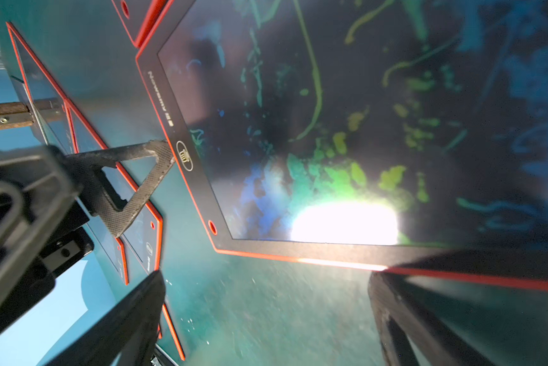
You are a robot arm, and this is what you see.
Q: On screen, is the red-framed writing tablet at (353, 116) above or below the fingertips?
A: Above.
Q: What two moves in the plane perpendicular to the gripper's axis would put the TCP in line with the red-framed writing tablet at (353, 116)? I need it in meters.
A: Right by 0.027 meters; up by 0.068 meters.
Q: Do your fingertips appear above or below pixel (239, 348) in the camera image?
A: Above.
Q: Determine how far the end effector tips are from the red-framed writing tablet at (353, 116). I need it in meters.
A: Roughly 0.075 meters.
